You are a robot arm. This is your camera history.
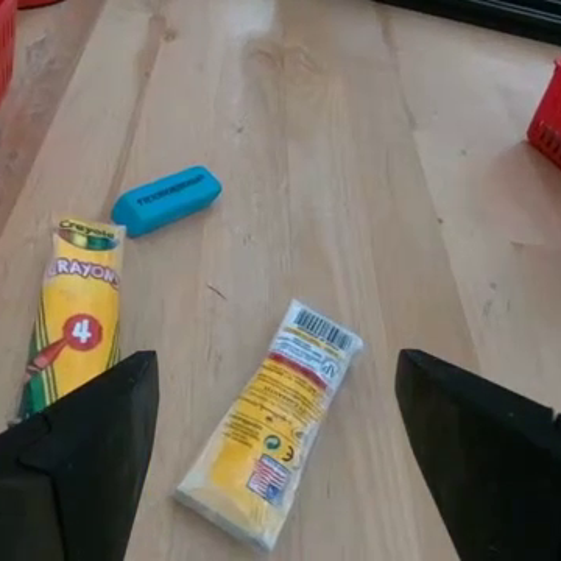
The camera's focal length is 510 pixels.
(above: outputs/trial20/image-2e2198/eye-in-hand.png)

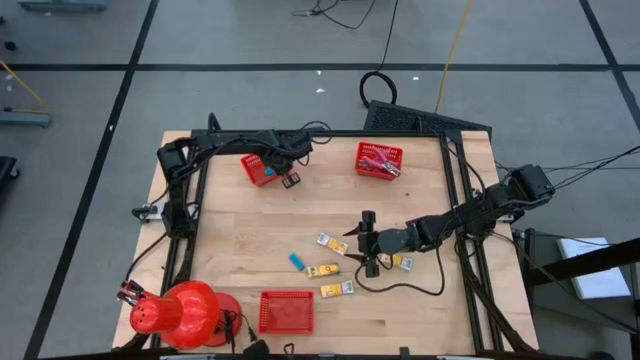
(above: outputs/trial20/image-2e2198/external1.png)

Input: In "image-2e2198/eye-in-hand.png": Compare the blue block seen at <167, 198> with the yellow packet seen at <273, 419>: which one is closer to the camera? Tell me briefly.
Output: The yellow packet, it seems.
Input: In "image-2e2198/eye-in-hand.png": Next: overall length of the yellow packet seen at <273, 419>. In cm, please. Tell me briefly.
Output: I'd put the yellow packet seen at <273, 419> at 9.3 cm.
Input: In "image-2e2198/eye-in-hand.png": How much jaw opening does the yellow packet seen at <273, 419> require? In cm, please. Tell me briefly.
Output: I'd say 3.3 cm.
